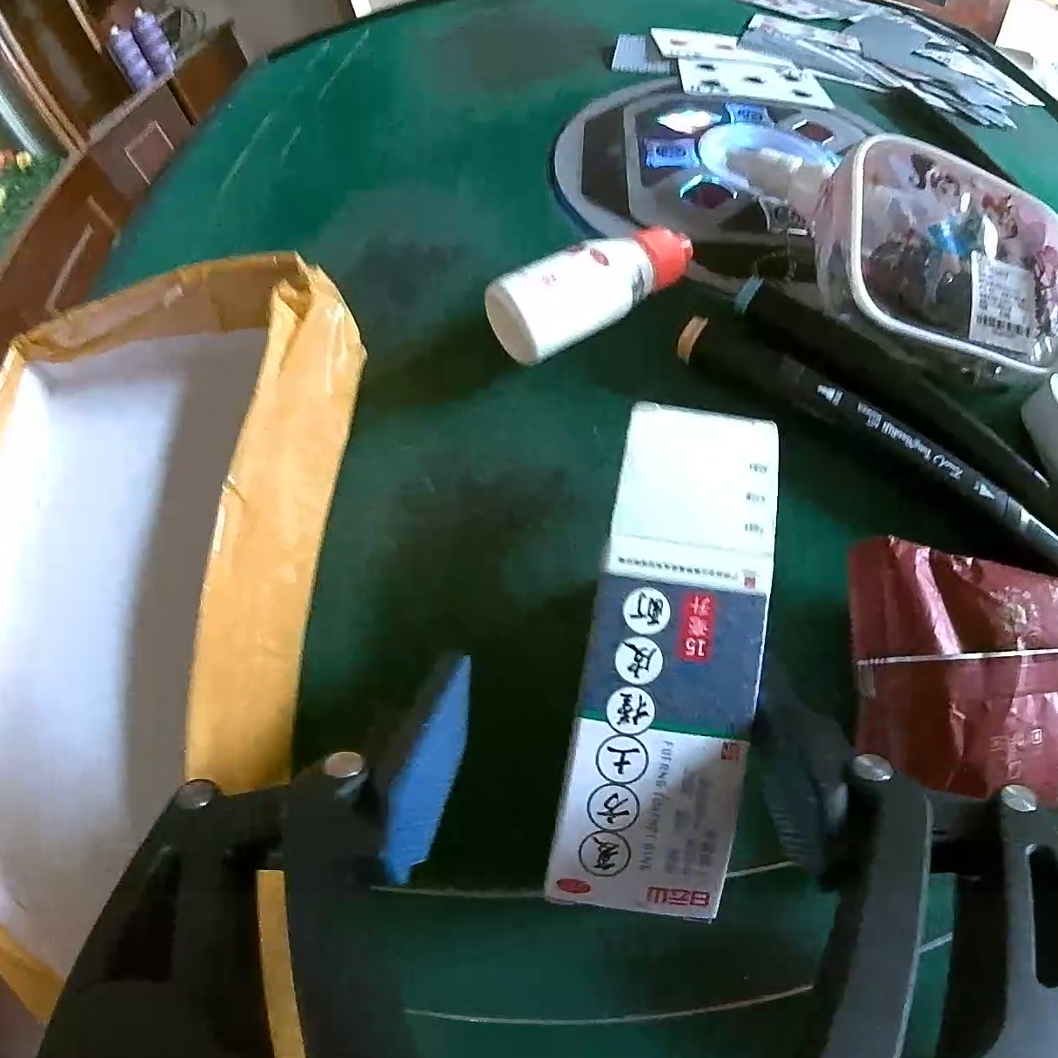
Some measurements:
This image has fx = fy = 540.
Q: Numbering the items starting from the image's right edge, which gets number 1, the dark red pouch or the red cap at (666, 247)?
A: the dark red pouch
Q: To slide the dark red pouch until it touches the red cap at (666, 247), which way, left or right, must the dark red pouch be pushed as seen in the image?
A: left
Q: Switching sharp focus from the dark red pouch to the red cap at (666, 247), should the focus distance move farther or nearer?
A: farther
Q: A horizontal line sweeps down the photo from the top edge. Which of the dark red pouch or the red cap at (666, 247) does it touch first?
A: the red cap
